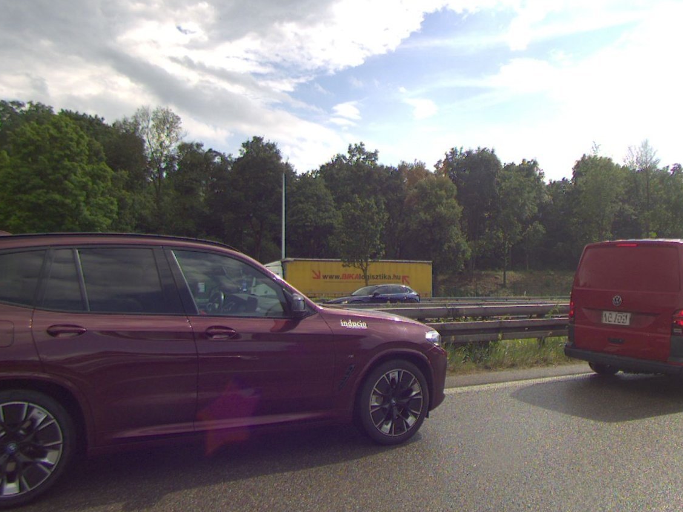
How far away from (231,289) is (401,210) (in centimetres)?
6238

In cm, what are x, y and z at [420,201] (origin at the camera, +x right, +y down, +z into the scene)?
(843, -559, 6352)

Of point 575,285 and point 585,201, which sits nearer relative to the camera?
point 575,285

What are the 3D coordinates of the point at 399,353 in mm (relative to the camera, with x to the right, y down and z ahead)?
(524, 840, 5304)

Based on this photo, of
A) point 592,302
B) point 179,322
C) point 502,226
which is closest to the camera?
point 179,322

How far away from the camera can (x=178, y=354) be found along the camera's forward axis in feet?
13.5

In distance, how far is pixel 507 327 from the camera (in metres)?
9.70

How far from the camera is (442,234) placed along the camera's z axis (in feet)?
200

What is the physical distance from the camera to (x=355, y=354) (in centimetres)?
479

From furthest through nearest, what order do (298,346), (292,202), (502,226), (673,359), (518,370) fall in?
(502,226), (292,202), (518,370), (673,359), (298,346)

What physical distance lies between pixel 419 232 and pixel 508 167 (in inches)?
837

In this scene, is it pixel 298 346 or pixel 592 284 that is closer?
pixel 298 346

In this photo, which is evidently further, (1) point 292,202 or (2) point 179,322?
(1) point 292,202

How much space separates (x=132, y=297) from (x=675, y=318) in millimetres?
6173

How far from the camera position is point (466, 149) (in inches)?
2815

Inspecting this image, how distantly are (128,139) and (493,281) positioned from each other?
44215 mm

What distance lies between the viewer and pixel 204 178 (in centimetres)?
6644

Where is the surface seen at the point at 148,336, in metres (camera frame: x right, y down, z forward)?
(-1.30, 0.53, 4.04)

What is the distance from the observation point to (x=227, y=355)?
169 inches

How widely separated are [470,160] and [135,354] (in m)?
70.7

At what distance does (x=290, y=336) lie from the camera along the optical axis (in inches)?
179

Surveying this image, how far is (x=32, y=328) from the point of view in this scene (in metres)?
3.69

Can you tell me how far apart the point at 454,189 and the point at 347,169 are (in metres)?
13.4
